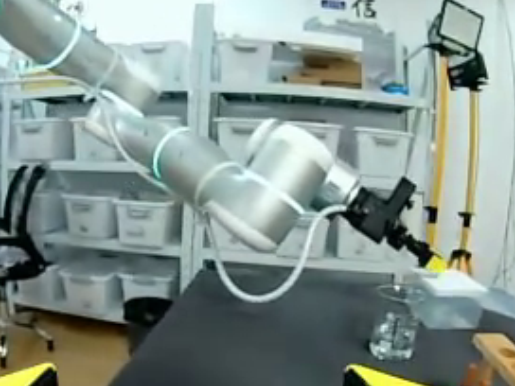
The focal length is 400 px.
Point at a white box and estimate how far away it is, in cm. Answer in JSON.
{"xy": [146, 222], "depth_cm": 197.6}
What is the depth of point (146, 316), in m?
1.905
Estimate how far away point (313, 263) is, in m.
1.905
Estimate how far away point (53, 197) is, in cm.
217.3
